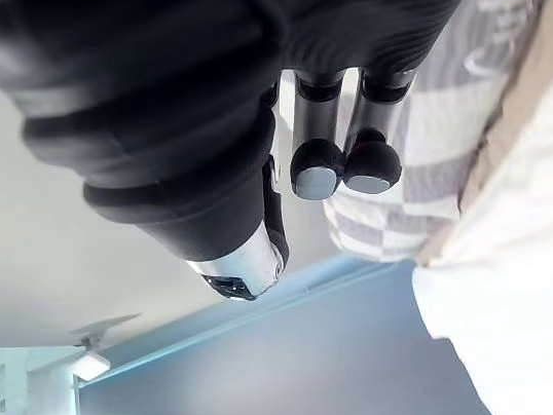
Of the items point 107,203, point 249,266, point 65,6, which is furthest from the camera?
point 249,266

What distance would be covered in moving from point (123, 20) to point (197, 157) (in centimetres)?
2.3

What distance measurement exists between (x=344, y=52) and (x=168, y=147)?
62 millimetres

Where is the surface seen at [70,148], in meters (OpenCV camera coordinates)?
(-0.036, -0.010, 0.054)

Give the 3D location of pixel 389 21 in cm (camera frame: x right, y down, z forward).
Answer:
(2.7, -4.5, 7.8)

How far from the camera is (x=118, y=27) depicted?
0.044 metres

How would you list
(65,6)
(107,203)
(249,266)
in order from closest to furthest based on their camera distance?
1. (65,6)
2. (107,203)
3. (249,266)

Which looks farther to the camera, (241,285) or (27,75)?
(241,285)

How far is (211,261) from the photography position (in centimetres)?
8.6

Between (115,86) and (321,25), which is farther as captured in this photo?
(321,25)

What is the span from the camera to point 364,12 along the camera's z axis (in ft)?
0.244

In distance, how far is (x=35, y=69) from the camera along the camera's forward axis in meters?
0.045

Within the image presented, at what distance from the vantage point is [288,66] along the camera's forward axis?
94mm

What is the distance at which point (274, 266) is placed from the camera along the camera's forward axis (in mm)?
114

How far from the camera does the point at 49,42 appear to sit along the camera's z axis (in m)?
0.042

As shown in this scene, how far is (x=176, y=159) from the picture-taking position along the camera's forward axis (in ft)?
0.188

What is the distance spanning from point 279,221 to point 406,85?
2.67 inches

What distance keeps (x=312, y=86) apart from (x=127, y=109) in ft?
0.267

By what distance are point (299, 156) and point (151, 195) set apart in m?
0.076

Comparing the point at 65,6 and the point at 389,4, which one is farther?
the point at 389,4

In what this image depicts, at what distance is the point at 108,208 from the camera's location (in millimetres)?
63

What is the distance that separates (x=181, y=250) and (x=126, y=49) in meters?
0.048

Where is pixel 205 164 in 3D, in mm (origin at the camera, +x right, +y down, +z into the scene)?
(-14, -8, 61)
